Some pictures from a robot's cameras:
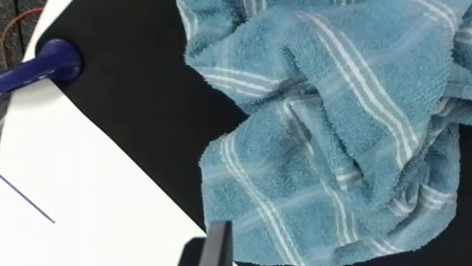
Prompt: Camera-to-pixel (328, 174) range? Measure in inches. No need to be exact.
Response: Approximately 13 in.

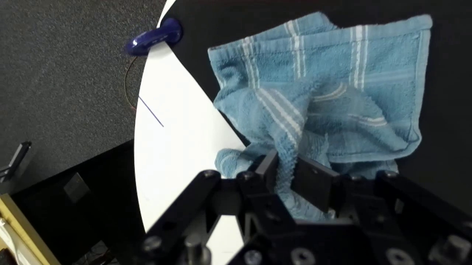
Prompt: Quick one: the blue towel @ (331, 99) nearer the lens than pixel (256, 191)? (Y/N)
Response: N.

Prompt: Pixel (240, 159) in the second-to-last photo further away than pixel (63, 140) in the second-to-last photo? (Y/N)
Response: N.

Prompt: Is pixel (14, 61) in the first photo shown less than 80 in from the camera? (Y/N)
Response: Y.

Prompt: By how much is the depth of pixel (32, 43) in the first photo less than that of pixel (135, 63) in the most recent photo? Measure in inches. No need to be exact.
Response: 37 in.

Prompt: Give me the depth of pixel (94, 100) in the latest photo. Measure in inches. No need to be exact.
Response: Approximately 62 in.

